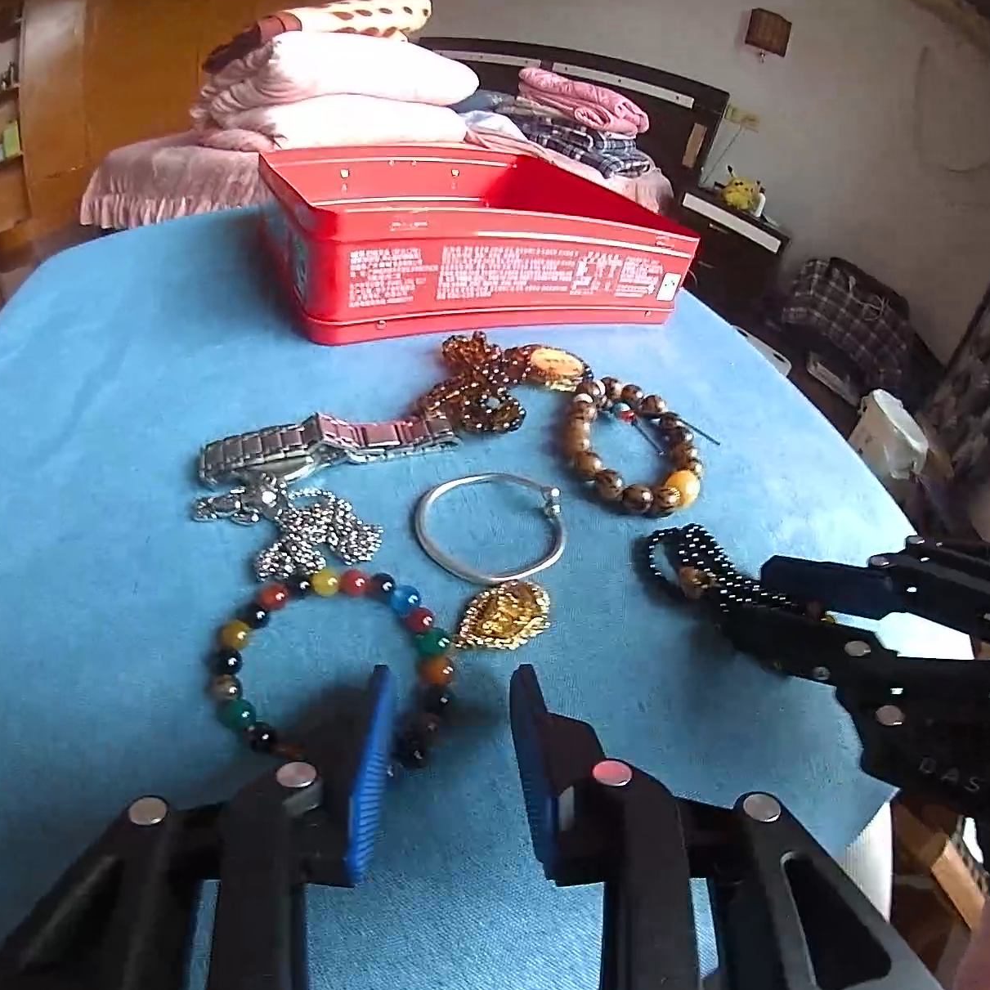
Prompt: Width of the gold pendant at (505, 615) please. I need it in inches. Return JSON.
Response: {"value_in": 1.0}

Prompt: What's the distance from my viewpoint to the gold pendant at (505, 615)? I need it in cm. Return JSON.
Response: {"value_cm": 14.0}

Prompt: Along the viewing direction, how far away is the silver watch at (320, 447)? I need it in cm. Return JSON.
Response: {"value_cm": 16.9}

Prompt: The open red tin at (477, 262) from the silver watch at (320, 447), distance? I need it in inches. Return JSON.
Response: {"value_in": 4.9}

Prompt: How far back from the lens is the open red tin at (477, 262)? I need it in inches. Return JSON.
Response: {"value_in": 8.4}

